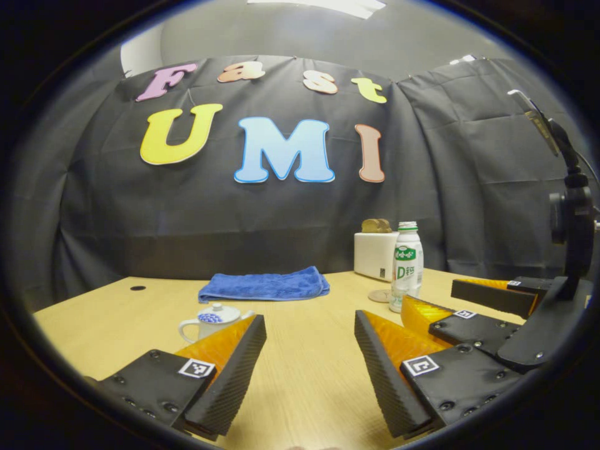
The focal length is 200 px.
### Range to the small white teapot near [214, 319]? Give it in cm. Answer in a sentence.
The range from the camera to the small white teapot near [214, 319] is 23.7 cm.

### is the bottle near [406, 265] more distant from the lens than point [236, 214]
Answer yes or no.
no

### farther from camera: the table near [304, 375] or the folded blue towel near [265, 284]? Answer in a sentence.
Seen from the camera, of the table near [304, 375] and the folded blue towel near [265, 284] the further one is the folded blue towel.

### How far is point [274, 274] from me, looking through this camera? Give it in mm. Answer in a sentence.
Point [274, 274] appears at a camera distance of 662 mm.

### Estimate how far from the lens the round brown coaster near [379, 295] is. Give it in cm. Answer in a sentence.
The range from the camera to the round brown coaster near [379, 295] is 47.0 cm.

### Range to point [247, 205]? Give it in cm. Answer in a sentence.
The range from the camera to point [247, 205] is 69.5 cm.

